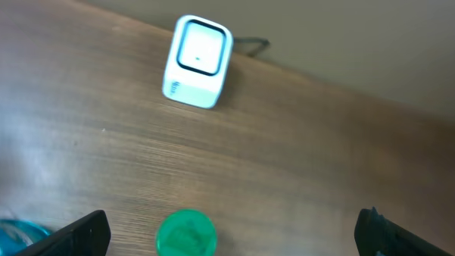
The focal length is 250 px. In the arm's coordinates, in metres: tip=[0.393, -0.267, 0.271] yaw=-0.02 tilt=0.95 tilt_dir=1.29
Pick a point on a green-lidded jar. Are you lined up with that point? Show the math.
Green-lidded jar: at (186, 232)
Spot straight below the gripper: (169, 242)
Error right in the picture ≈ 0.017 m
Error up in the picture ≈ 0.011 m
Picture right, in the arm's axes = (cos(yaw), sin(yaw)) = (cos(-0.02), sin(-0.02)) = (1.000, -0.020)
Picture up, in the arm's axes = (-sin(yaw), cos(yaw)) = (0.020, 1.000)
Move = error right × picture right + error up × picture up = 0.017 × (1.000, -0.020) + 0.011 × (0.020, 1.000) = (0.017, 0.011) m
Target = tip + move = (0.393, -0.267) + (0.017, 0.011) = (0.410, -0.256) m
Length of the move = √(0.017² + 0.011²) = 0.02025 m
Lined up (within 0.02 m)? 0.02025 ≥ 0.02, so no
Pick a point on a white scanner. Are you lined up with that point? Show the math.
White scanner: at (200, 52)
Spot straight below the gripper: (169, 242)
Error right in the picture ≈ 0.015 m
Error up in the picture ≈ 0.279 m
Picture right, in the arm's axes = (cos(yaw), sin(yaw)) = (cos(-0.02), sin(-0.02)) = (1.000, -0.020)
Picture up, in the arm's axes = (-sin(yaw), cos(yaw)) = (0.020, 1.000)
Move = error right × picture right + error up × picture up = 0.015 × (1.000, -0.020) + 0.279 × (0.020, 1.000) = (0.021, 0.279) m
Target = tip + move = (0.393, -0.267) + (0.021, 0.279) = (0.414, 0.012) m
Length of the move = √(0.021² + 0.279²) = 0.280 m
Lined up (within 0.02 m)? 0.280 ≥ 0.02, so no
